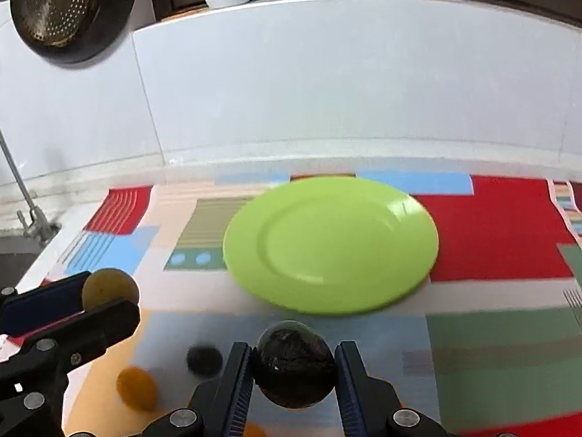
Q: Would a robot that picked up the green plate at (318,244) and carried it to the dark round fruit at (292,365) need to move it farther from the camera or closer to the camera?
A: closer
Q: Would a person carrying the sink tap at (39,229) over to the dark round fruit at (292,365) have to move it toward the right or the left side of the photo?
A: right
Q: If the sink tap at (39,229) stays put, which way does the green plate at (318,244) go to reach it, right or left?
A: left
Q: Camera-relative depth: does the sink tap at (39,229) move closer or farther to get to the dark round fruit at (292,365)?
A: closer
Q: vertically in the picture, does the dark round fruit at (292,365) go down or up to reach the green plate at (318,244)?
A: up
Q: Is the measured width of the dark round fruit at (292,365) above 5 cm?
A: no
